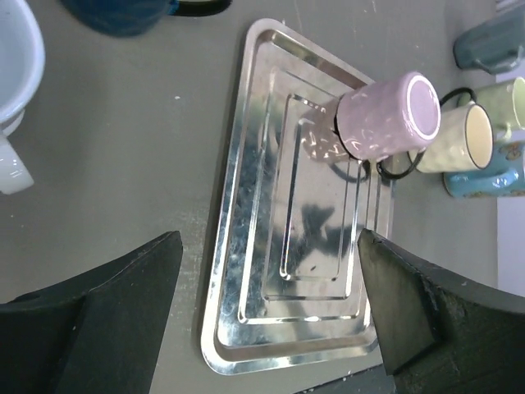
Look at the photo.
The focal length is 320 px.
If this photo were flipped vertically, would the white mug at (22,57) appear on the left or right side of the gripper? left
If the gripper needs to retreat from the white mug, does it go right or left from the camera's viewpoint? right
